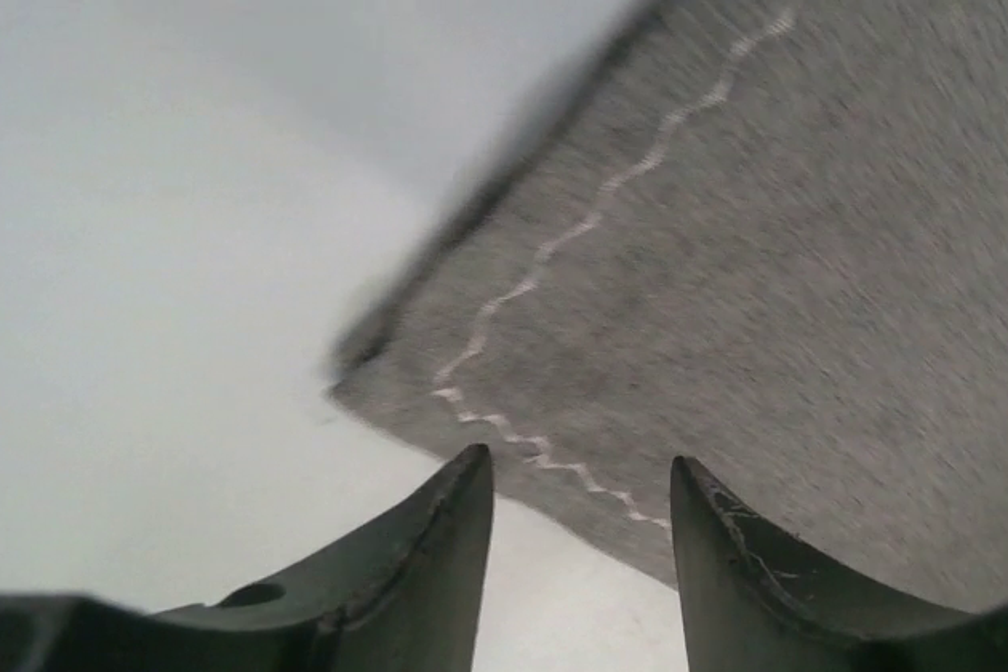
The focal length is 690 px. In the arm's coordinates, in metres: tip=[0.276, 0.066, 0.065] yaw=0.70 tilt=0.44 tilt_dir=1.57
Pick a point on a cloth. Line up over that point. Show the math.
Cloth: at (856, 268)
Spot straight below the gripper: (519, 347)
Gap right in the picture ≈ 0.108 m
Gap up in the picture ≈ 0.012 m
Picture right, in the arm's axes = (cos(yaw), sin(yaw)) = (cos(0.70), sin(0.70)) = (0.765, 0.644)
Picture up, in the arm's axes = (-sin(yaw), cos(yaw)) = (-0.644, 0.765)
Move = gap right · picture right + gap up · picture up = 0.108 · (0.765, 0.644) + 0.012 · (-0.644, 0.765) = (0.075, 0.079) m
New position = tip + move = (0.276, 0.066) + (0.075, 0.079) = (0.351, 0.145) m
Length of the move = √(0.075² + 0.079²) = 0.109 m
Lined up before the move (within 0.02 m)? 0.109 ≥ 0.02, so no
